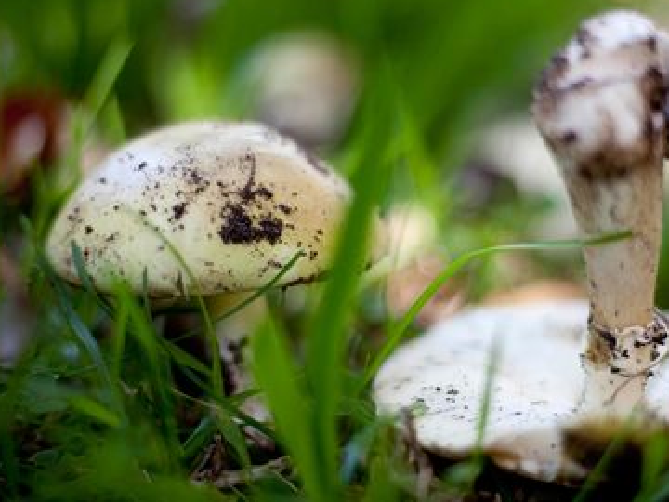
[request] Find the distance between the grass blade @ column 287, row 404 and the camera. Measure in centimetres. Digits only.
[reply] 26.2
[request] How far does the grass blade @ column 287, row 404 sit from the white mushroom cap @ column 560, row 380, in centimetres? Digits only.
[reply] 9.7
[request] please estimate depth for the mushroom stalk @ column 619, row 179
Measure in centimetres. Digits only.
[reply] 28.1
